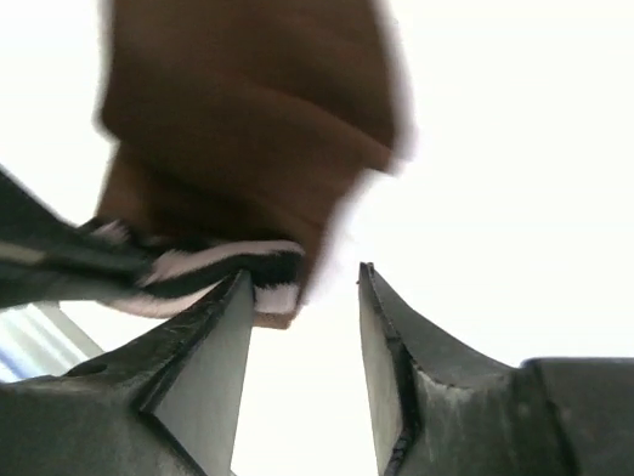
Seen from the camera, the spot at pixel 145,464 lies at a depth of 65 mm.
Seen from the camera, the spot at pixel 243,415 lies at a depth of 239 mm.
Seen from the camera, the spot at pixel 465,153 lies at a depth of 136 mm.
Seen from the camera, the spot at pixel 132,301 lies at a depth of 142 mm.
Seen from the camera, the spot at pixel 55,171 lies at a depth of 202 mm.
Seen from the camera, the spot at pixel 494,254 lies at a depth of 149 mm.
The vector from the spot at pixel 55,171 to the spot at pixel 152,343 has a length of 146 mm.
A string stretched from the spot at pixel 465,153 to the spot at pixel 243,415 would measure 172 mm.
